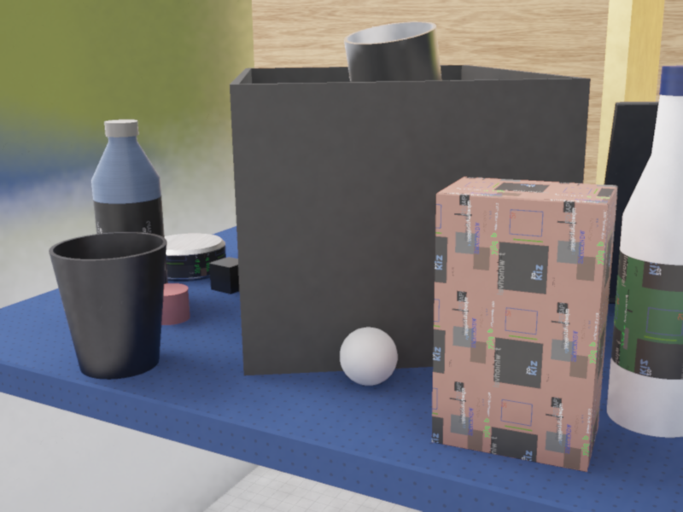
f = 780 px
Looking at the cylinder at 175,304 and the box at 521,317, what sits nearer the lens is the box.
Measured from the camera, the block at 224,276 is 80 centimeters away.
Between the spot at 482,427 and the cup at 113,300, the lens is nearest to the spot at 482,427.
